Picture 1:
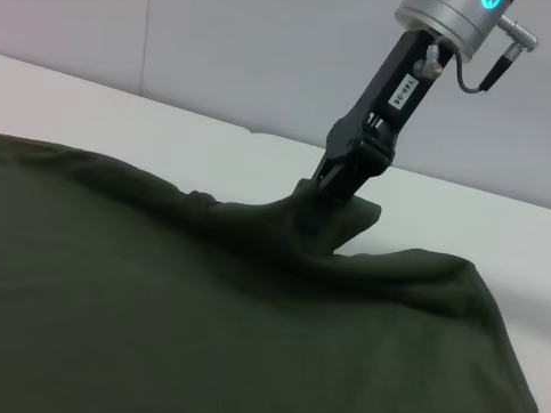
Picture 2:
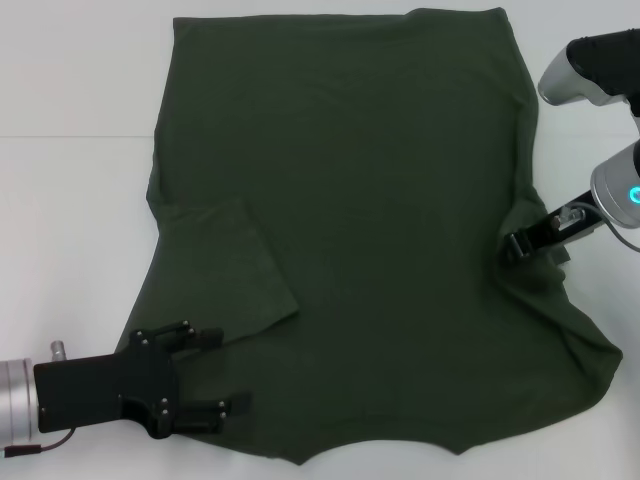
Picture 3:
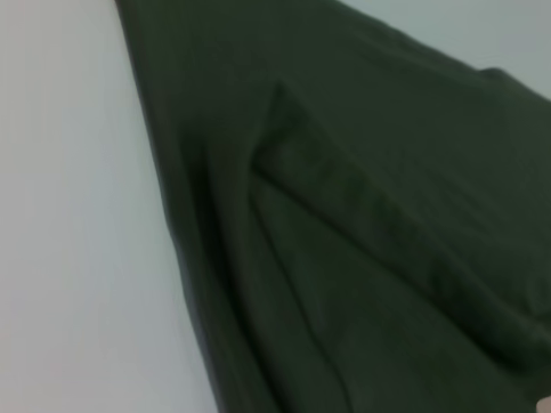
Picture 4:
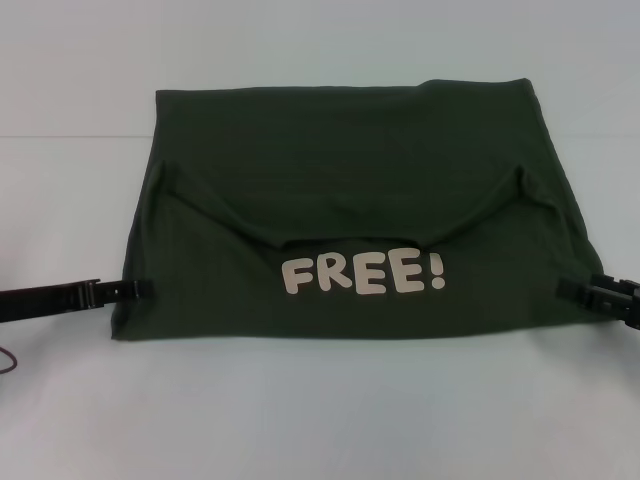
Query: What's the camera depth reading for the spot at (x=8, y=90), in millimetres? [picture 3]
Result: It's about 257 millimeters away.
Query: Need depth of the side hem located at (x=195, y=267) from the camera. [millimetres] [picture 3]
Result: 256 millimeters from the camera.
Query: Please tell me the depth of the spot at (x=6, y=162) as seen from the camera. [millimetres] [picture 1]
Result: Close to 638 millimeters.
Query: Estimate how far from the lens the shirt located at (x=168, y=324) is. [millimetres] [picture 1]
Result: 423 millimeters from the camera.
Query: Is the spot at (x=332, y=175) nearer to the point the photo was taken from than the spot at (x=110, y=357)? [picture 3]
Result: no
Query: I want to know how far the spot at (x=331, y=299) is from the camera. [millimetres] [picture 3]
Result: About 281 millimeters from the camera.
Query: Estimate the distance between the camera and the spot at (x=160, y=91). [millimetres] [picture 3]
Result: 310 millimeters.
